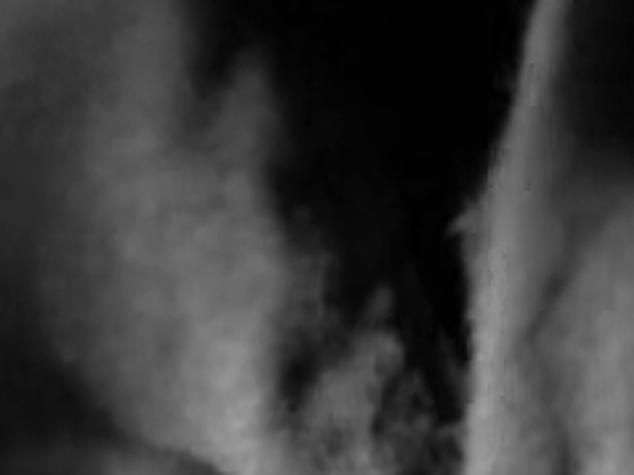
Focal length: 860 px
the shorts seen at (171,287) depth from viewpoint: 23.0 cm
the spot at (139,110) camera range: 21.9 cm
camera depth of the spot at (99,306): 23.1 cm
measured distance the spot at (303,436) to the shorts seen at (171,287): 5.4 cm
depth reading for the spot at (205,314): 23.2 cm
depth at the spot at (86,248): 22.8 cm
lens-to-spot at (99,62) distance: 21.5 cm
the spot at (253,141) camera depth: 22.4 cm
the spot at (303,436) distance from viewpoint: 24.0 cm
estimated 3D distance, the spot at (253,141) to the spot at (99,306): 5.7 cm
